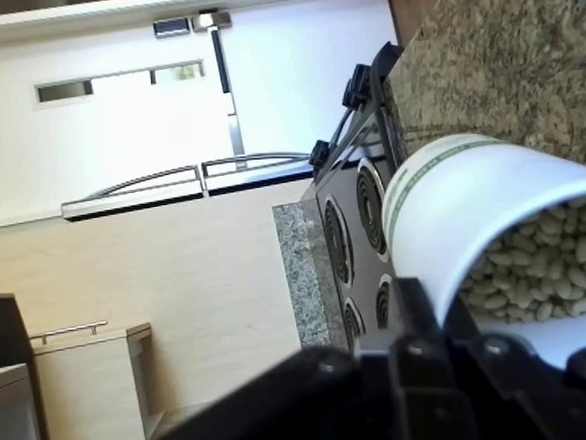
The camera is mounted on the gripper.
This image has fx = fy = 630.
> From where this photo was taken, how far away is the cup @ (506,190)?
~16 cm
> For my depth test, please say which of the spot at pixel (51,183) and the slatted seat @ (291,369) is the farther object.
Not visible
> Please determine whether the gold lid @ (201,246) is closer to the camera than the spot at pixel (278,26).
Not in frame
